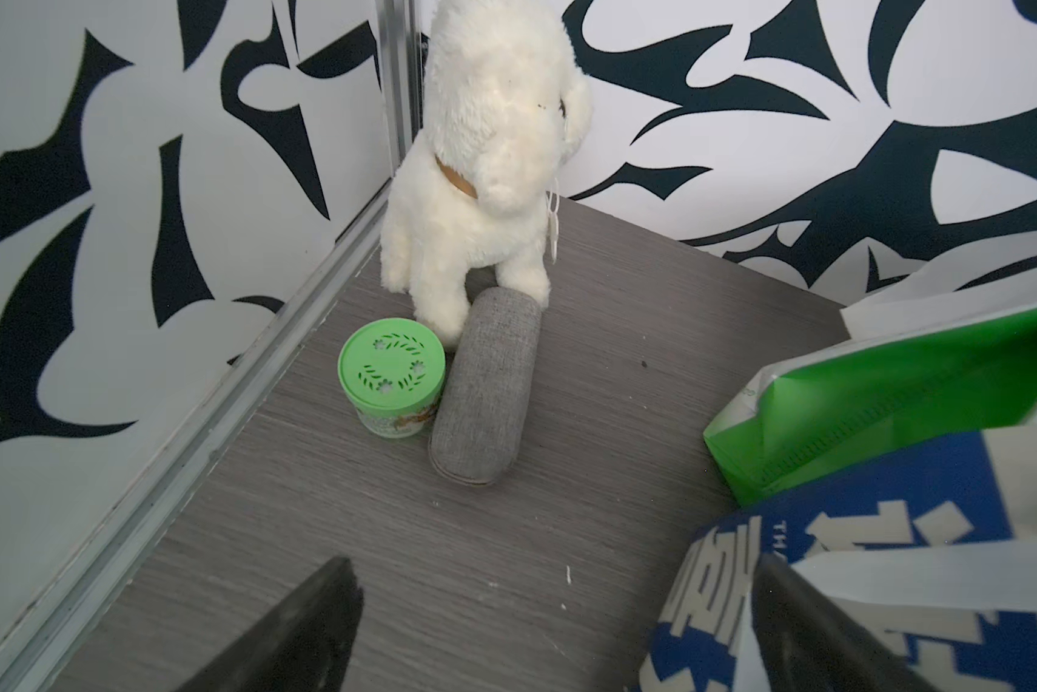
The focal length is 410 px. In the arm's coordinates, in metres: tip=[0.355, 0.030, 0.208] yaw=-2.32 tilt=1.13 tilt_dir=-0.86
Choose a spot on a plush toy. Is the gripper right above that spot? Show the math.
Plush toy: pixel (488, 158)
Going straight down, the gripper lands at: (479, 644)
Error right in the image ≈ -0.027 m (measured parallel to the ground, though from here the point appears right of the landing spot)
Error up in the image ≈ 0.204 m
Image right, in the arm's axes = (cos(yaw), sin(yaw)) = (cos(-2.32), sin(-2.32)) = (-0.681, -0.732)
Image up, in the arm's axes = (-sin(yaw), cos(yaw)) = (0.732, -0.681)
Move = error right × image right + error up × image up = -0.027 × (-0.681, -0.732) + 0.204 × (0.732, -0.681) = (0.168, -0.119) m
Target = tip + move = (0.355, 0.030) + (0.168, -0.119) = (0.523, -0.089) m
Distance to move = √(0.168² + (-0.119)²) = 0.206 m
Lined up (within 0.02 m)? 0.206 ≥ 0.02, so no
